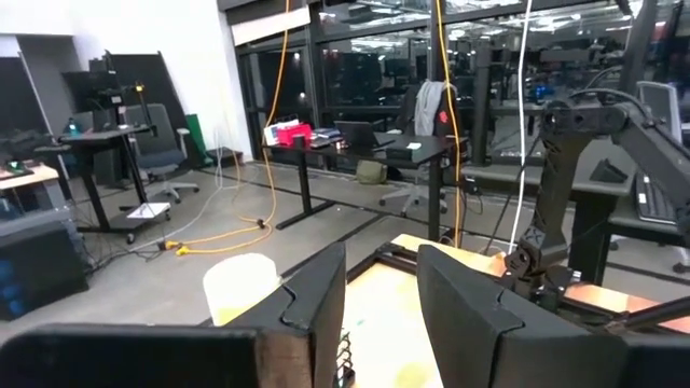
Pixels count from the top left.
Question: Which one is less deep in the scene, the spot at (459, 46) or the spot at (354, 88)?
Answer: spot at (459, 46)

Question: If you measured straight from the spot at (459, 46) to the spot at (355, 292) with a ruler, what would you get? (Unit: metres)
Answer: 3.23

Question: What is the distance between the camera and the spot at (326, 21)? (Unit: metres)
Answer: 4.06

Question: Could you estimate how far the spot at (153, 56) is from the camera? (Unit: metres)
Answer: 4.74

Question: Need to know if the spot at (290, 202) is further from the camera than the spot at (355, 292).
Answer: Yes.

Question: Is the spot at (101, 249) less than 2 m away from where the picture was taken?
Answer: No.

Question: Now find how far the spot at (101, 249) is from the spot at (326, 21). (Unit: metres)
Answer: 3.31

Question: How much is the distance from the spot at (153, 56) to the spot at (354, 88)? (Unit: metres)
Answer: 2.88

